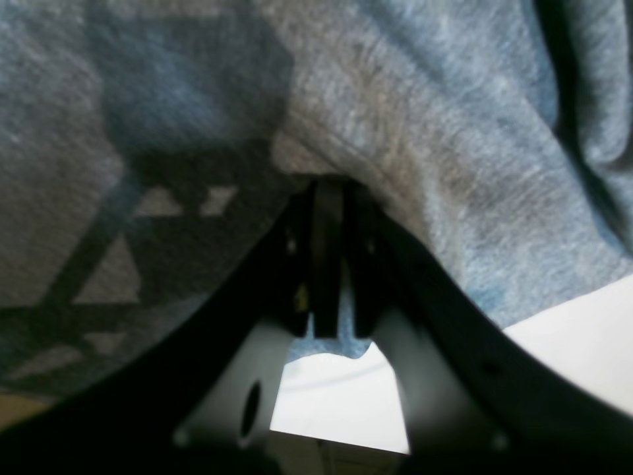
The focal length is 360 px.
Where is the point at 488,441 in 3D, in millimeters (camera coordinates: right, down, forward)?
(25, 29, 50)

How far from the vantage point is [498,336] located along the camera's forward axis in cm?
6.2

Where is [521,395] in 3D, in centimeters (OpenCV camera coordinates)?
(3.0, 2.3, 5.1)

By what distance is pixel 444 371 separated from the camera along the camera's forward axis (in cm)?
5.9

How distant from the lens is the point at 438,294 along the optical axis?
0.236 ft

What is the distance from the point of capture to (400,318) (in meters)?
0.075

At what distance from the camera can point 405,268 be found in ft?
0.257

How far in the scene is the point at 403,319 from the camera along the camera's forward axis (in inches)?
2.90

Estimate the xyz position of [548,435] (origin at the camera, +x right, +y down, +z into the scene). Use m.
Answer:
(0.030, 0.026, 0.045)

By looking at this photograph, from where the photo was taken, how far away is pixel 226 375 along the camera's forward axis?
0.058 metres

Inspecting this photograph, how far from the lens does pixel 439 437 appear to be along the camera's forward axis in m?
0.066

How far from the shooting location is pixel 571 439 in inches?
1.76
